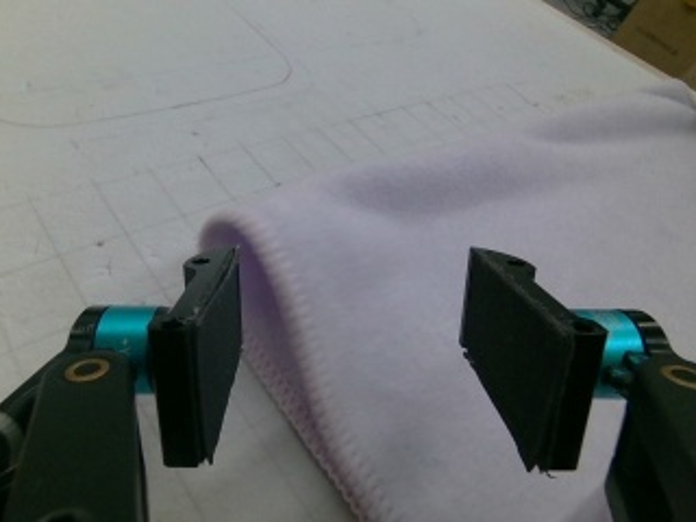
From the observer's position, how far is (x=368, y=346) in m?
0.134

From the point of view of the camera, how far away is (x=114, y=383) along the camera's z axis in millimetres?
61

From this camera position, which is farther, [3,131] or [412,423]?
[3,131]

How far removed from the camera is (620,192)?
25.3 cm

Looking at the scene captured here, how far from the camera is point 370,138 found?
0.716 ft

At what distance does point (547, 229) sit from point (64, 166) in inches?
7.57

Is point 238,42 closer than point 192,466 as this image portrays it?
No

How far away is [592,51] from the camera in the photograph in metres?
0.411

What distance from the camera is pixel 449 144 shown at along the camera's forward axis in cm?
21.5

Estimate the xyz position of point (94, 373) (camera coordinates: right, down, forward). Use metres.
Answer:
(-0.035, 0.016, 0.063)

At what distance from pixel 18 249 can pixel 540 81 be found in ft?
1.061

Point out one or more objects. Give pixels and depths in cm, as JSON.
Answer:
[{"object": "towel", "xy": [496, 185], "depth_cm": 21.6}]

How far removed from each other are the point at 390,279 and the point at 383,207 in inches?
1.31

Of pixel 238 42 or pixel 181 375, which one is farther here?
pixel 238 42

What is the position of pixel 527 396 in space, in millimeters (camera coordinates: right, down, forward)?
(29, 22, 79)

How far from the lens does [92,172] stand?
0.498 feet

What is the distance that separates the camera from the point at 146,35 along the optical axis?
0.216m

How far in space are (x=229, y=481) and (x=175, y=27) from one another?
21.7 cm
